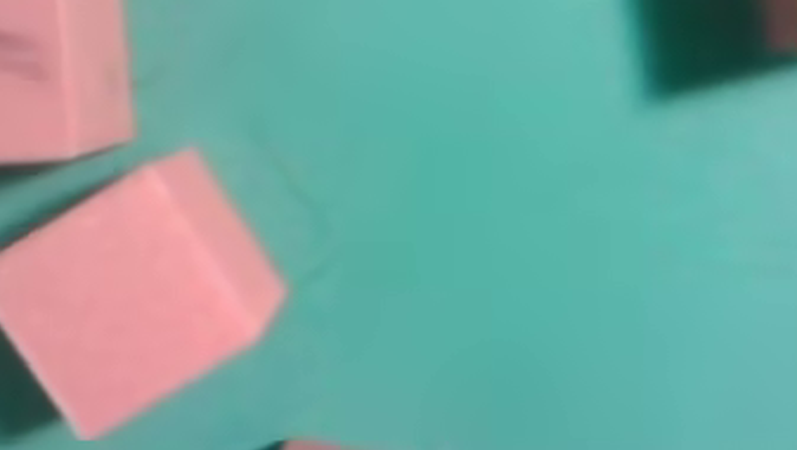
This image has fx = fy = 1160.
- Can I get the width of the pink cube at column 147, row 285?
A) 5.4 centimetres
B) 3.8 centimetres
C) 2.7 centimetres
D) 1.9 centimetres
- B) 3.8 centimetres
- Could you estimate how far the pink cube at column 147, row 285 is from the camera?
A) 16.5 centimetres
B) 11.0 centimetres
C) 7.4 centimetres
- A) 16.5 centimetres
